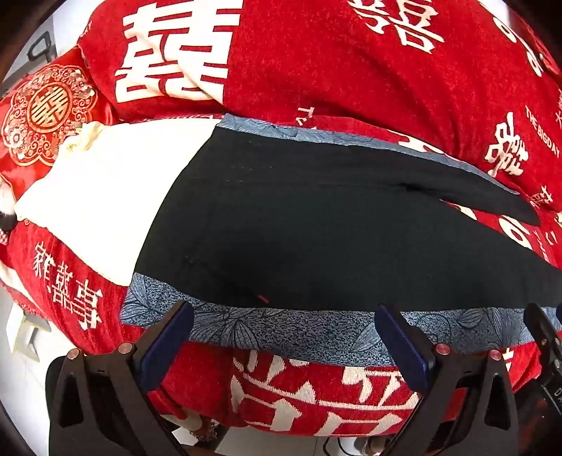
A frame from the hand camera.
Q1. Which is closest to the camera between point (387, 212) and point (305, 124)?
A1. point (387, 212)

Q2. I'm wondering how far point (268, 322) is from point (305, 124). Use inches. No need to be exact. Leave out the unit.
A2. 16

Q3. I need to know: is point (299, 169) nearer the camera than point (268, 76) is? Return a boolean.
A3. True

